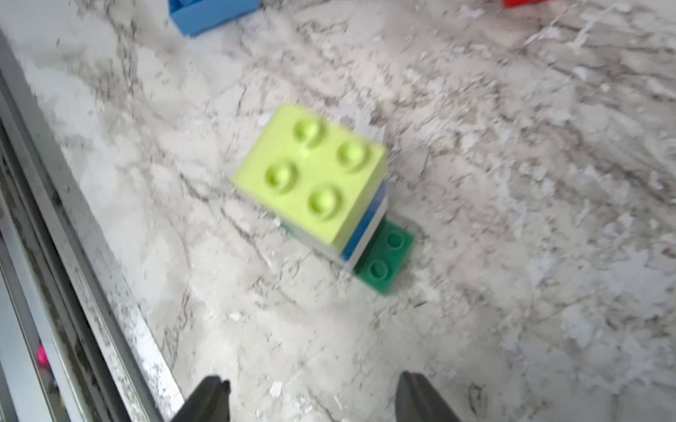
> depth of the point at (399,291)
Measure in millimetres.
185
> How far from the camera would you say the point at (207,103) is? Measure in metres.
0.236
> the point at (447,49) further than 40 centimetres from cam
No
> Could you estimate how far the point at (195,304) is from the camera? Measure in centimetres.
19.7
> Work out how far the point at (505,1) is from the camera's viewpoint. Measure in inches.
8.5
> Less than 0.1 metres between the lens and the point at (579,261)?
No
